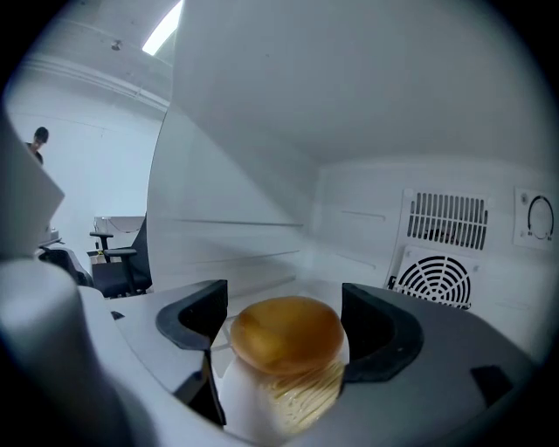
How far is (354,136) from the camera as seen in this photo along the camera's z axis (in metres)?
0.098

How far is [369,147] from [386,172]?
1.48 inches

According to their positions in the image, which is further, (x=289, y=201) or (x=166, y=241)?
(x=289, y=201)

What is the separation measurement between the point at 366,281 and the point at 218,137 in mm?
220

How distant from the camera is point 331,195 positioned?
0.572 ft

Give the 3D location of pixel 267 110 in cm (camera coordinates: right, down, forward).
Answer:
(-1.0, -8.6, 8.6)

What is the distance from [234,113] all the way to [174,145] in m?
0.058

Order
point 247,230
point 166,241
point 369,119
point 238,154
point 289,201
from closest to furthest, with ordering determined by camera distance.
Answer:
point 369,119
point 166,241
point 238,154
point 247,230
point 289,201

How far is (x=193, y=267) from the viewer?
10.9 centimetres

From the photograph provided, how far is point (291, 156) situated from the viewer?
0.148 metres

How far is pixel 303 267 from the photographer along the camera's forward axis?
199mm

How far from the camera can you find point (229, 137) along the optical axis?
4.27 inches

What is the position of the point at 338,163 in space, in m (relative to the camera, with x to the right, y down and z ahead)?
(0.074, -0.073, 0.153)

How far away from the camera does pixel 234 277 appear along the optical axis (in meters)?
0.136

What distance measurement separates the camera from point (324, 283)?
6.89 inches

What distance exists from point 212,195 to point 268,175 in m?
0.065
